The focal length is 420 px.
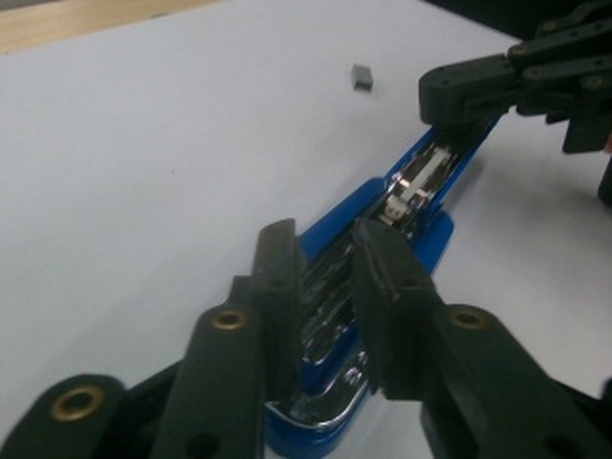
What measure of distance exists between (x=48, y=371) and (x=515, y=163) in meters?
0.28

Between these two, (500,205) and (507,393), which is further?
(500,205)

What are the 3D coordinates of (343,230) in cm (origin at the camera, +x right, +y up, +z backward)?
(1.5, 0.0, -16.9)

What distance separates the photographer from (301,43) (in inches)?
13.09

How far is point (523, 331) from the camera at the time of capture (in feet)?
0.59

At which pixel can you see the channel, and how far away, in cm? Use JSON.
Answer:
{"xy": [414, 180], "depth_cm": 18.5}

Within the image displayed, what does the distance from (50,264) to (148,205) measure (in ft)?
0.15

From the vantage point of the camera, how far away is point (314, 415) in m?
0.12

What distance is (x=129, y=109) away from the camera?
0.744 feet

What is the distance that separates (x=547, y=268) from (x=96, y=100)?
256 mm

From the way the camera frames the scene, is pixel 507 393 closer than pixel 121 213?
Yes

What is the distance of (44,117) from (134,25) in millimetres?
128

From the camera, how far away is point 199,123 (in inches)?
9.16

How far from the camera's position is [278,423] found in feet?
0.40

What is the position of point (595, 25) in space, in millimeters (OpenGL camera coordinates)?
(127, 89, -188)

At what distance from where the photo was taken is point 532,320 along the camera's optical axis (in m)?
0.19

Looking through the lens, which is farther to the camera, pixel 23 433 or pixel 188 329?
pixel 188 329

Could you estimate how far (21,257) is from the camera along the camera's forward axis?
152 mm
